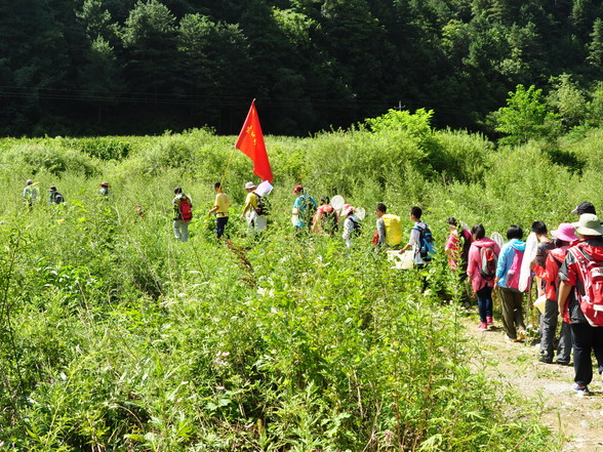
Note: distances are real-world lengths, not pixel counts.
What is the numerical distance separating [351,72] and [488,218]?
62.2 meters

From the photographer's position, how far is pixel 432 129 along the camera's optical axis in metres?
20.9

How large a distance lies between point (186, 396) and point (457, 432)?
156 cm

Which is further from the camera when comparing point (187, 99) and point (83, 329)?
point (187, 99)

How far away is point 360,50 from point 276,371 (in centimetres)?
7296

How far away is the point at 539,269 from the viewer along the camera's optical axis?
7.06 metres

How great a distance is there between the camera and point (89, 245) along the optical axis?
8063 millimetres

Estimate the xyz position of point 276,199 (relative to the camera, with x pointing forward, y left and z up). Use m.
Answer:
(12.94, 0.58, 0.62)

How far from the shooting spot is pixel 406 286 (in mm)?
5019

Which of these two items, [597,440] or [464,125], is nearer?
[597,440]

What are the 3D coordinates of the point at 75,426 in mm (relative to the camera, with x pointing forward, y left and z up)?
(3249, 1325, -1178)

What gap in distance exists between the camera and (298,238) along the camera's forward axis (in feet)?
23.5

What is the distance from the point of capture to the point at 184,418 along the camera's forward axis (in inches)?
108

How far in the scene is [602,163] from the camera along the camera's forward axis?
2206cm

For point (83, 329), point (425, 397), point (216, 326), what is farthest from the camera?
point (83, 329)

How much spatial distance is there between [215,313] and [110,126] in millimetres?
51680

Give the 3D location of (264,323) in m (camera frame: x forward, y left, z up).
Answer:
(3.80, 0.26, -0.67)

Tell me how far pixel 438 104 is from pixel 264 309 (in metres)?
74.1

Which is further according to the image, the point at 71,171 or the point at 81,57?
the point at 81,57

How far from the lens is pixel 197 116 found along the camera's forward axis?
57.0 metres

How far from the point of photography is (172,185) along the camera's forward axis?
62.0 ft

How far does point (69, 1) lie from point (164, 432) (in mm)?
63214

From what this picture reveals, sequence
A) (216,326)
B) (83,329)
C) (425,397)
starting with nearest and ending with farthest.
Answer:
(425,397)
(216,326)
(83,329)
